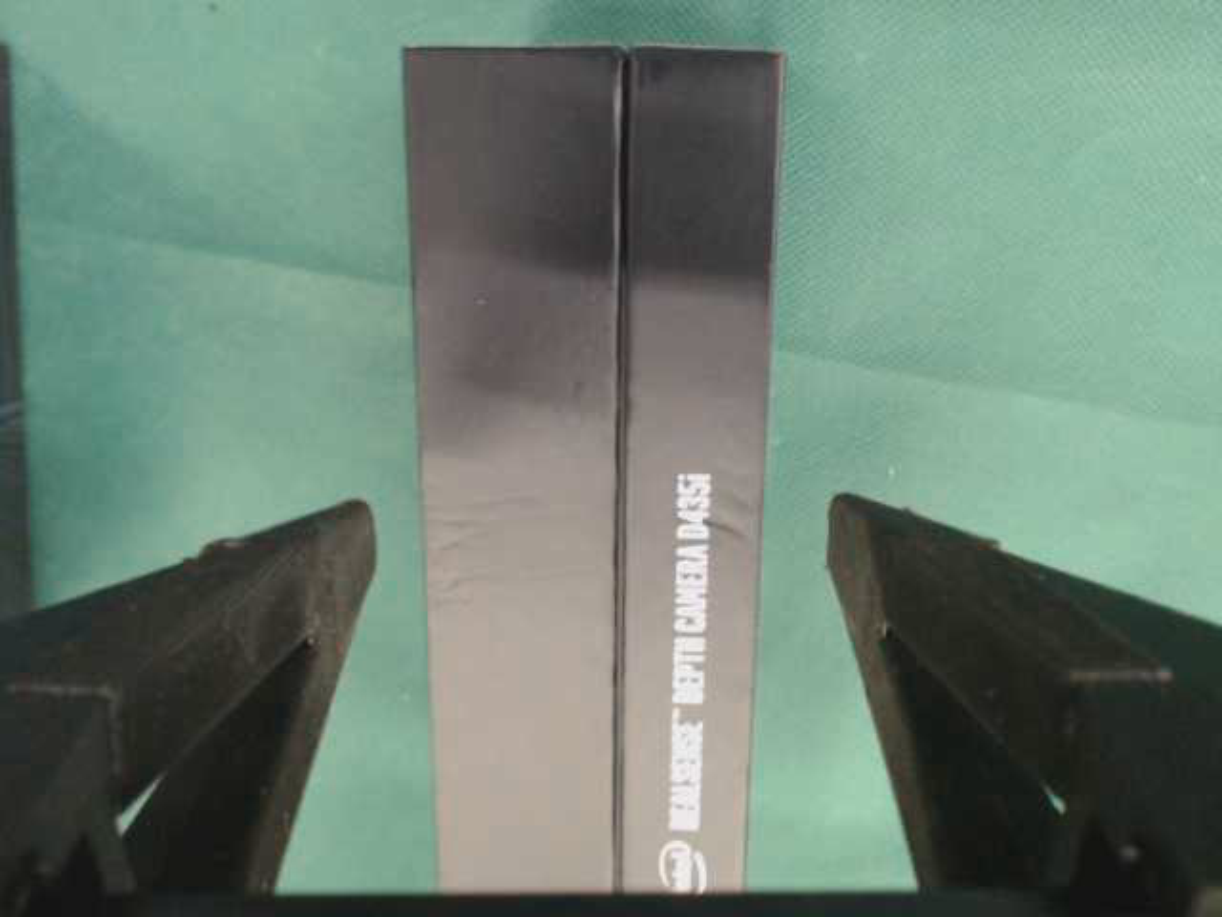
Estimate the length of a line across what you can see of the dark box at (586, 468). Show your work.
True span ~ 5.0 cm
Edges: (421, 468), (764, 468)
Span in pixels = 764 - 421 = 343 px
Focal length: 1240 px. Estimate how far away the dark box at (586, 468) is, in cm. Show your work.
Distance = focal length * true span / span in pixels = 1240 * 5.0 / 343 = 18.1 cm
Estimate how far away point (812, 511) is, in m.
0.273
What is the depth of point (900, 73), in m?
0.243
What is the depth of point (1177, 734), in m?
0.082
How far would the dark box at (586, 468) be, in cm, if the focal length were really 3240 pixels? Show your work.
Distance = focal length * true span / span in pixels = 3240 * 5.0 / 343 = 47.2 cm
